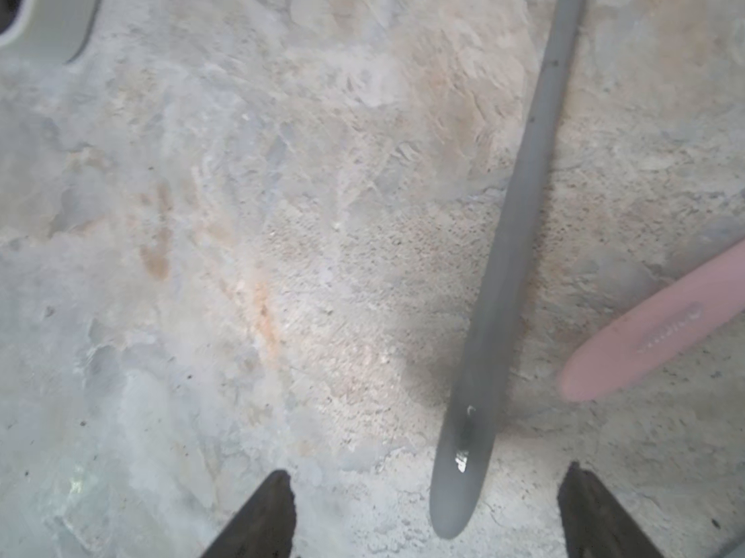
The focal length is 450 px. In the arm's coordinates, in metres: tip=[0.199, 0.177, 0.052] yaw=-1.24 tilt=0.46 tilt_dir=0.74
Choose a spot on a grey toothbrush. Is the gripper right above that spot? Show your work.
Grey toothbrush: pixel (469, 431)
Spot straight below the gripper: (458, 406)
Offset right in the picture: about 0.004 m
Offset up in the picture: about -0.007 m
Picture right, in the arm's axes = (cos(yaw), sin(yaw)) = (cos(-1.24), sin(-1.24)) = (0.325, -0.946)
Picture up, in the arm's axes = (-sin(yaw), cos(yaw)) = (0.946, 0.325)
Move = offset right * picture right + offset up * picture up = 0.004 * (0.325, -0.946) + (-0.007) * (0.946, 0.325) = (-0.005, -0.006) m
Goal = tip + move = (0.199, 0.177) + (-0.005, -0.006) = (0.194, 0.171) m
Length of the move = sqrt((-0.005)^2 + (-0.006)^2) = 0.008 m
Lined up (within 0.02 m)? 0.008 < 0.02, so yes
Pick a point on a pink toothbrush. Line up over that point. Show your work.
Pink toothbrush: pixel (670, 321)
Spot straight below the gripper: (458, 406)
Offset right in the picture: about 0.057 m
Offset up in the picture: about 0.029 m
Picture right, in the arm's axes = (cos(yaw), sin(yaw)) = (cos(-1.24), sin(-1.24)) = (0.325, -0.946)
Picture up, in the arm's axes = (-sin(yaw), cos(yaw)) = (0.946, 0.325)
Move = offset right * picture right + offset up * picture up = 0.057 * (0.325, -0.946) + 0.029 * (0.946, 0.325) = (0.046, -0.044) m
Goal = tip + move = (0.199, 0.177) + (0.046, -0.044) = (0.245, 0.133) m
Length of the move = sqrt(0.046^2 + (-0.044)^2) = 0.064 m
Already lined up (within 0.02 m)? 0.064 >= 0.02, so no
